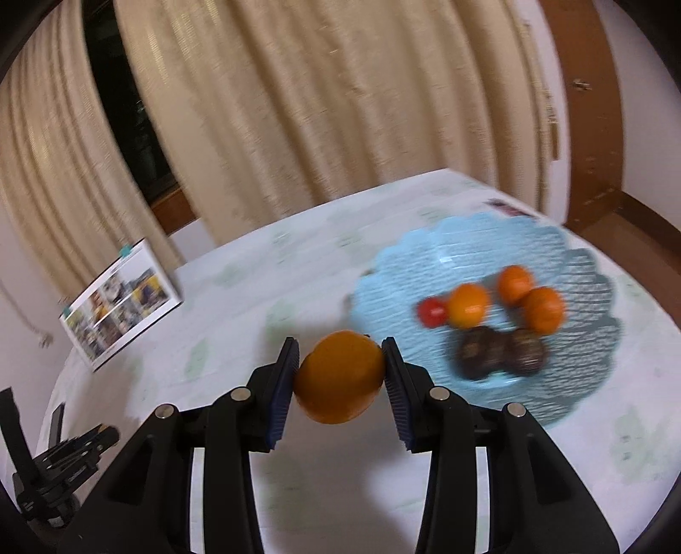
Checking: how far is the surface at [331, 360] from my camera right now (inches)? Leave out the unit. 4.0
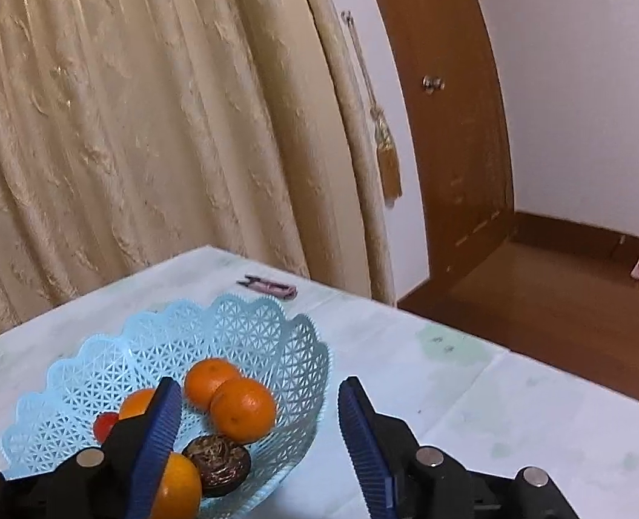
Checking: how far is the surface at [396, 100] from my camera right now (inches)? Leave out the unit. 51.1
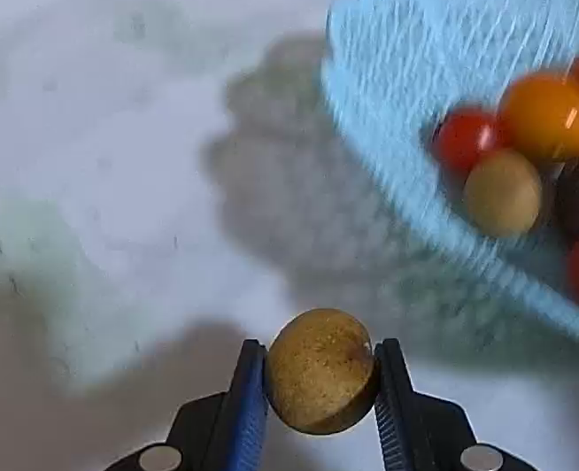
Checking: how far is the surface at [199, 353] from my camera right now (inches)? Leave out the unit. 6.5
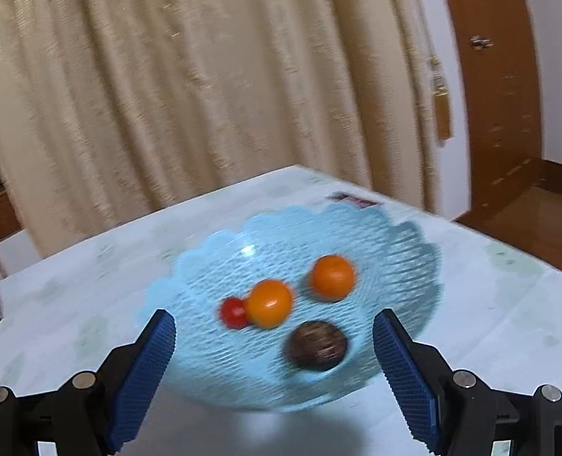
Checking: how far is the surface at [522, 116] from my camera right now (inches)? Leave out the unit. 58.0
